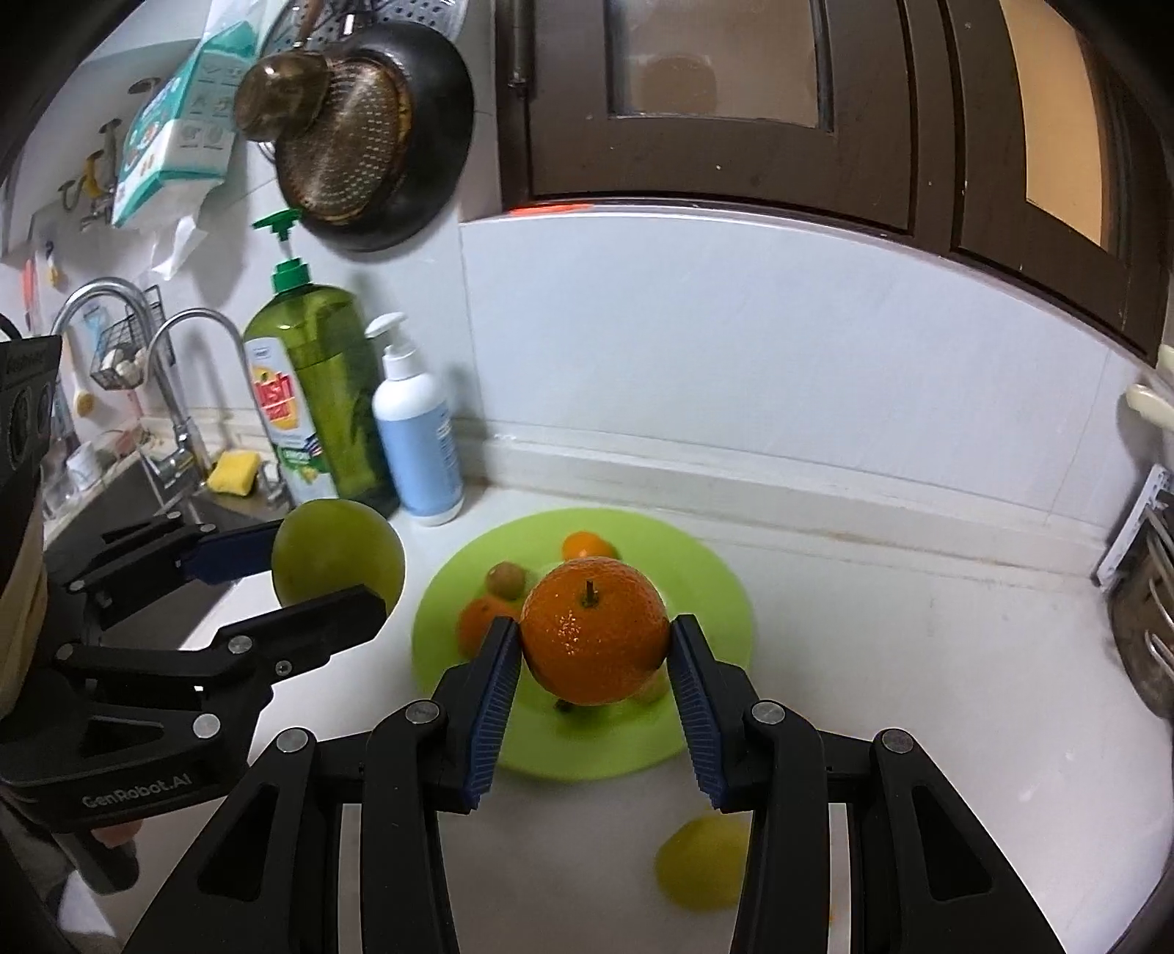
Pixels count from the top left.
How wide is the orange at pixel [593, 617], for grasping purposes in centimetres?
=> 3.8
Length of the straight line joining the plate at pixel [625, 737] and the dish soap bottle at pixel [312, 362] in centimetres?
=> 33.5
Which one's nearer, the plate at pixel [625, 737] or the orange at pixel [593, 617]?
=> orange
